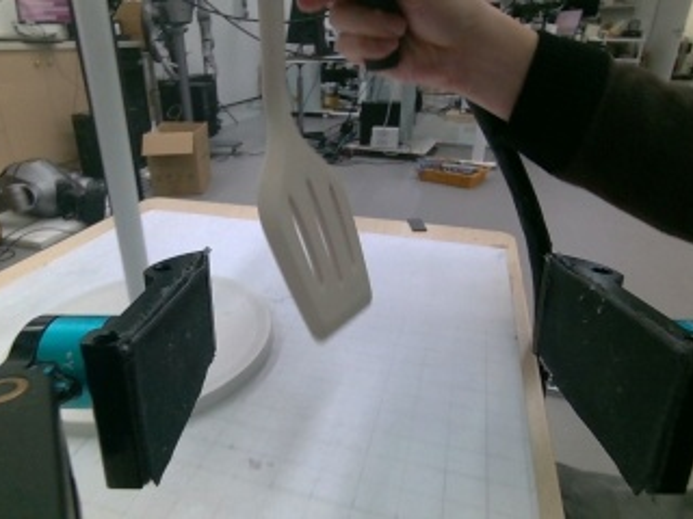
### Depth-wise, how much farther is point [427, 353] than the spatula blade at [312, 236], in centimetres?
15.5 centimeters.

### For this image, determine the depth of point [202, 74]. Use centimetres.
367.9 centimeters.

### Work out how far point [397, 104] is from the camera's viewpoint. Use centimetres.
352.6 centimeters.

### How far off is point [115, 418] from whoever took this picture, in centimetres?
6.2 centimeters.

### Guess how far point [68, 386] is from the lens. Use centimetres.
6.6 centimeters.

